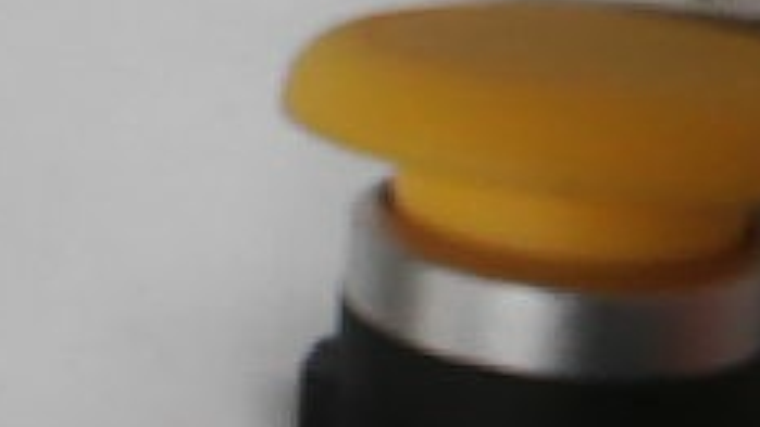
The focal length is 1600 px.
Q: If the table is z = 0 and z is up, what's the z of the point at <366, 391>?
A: 3.3 centimetres
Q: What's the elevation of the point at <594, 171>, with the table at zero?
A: 3.7 centimetres
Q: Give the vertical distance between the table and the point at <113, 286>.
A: 0.0 centimetres
